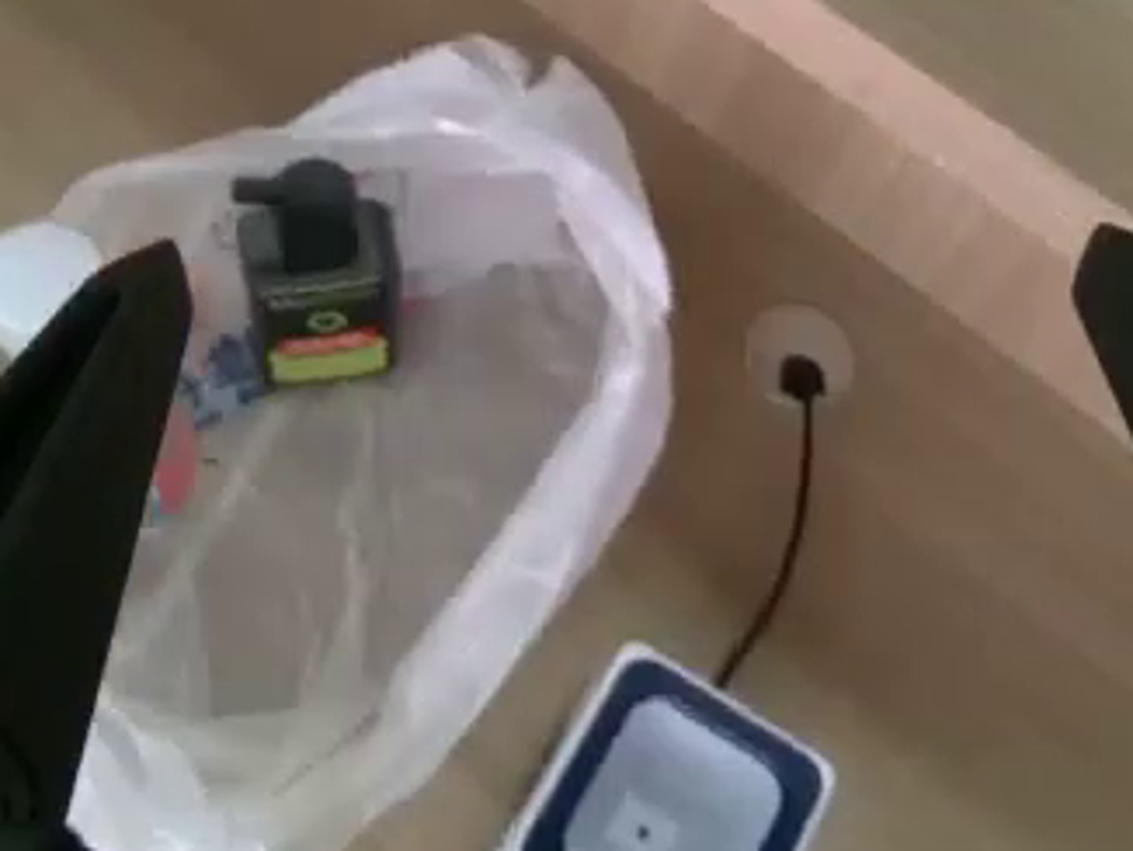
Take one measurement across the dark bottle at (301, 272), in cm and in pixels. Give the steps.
Physical size ≈ 6.0 cm
Endpoints: (245, 280), (396, 261)
Size in the image = sqrt((396 - 245)^2 + (280 - 261)^2) = 152 px
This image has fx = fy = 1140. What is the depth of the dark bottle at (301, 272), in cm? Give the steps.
Distance from the camera = focal length * physical size / size in the image = 1140 * 6.0 / 152 = 45.0 cm
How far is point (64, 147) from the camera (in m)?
0.568
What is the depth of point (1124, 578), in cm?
54.0
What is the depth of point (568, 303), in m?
0.546
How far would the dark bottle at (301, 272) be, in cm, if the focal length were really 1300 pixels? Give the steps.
Distance from the camera = focal length * physical size / size in the image = 1300 * 6.0 / 152 = 51.3 cm
